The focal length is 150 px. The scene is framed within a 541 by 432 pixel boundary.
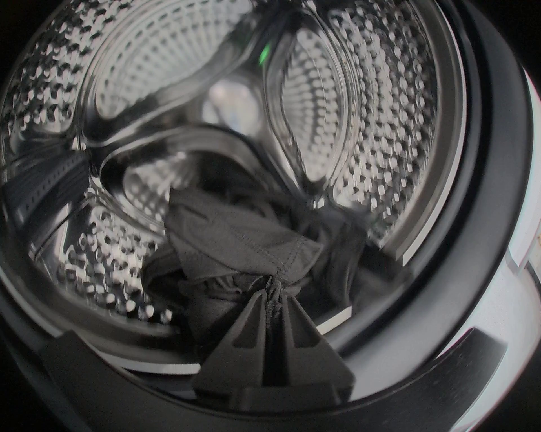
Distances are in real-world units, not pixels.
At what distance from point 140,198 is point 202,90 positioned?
189mm

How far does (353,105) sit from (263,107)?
212mm

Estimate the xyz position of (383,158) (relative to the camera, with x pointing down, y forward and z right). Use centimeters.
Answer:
(-10.5, 21.6, 20.6)

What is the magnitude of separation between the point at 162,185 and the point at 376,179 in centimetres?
37.4

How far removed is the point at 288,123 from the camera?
0.21 metres

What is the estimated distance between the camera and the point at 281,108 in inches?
7.53

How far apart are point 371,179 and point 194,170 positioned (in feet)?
1.02

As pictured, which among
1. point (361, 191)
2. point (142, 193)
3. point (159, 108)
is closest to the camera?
point (159, 108)

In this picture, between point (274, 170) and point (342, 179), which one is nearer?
point (274, 170)

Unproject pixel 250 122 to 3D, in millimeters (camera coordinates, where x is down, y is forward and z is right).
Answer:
(-128, 179, -28)

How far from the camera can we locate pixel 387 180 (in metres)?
0.21

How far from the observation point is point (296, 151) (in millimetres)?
248

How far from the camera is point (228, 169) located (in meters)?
0.21

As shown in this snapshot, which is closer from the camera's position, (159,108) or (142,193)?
(159,108)

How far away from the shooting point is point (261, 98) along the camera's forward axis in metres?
0.17

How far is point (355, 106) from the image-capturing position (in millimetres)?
235

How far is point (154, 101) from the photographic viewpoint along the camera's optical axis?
5.08 inches
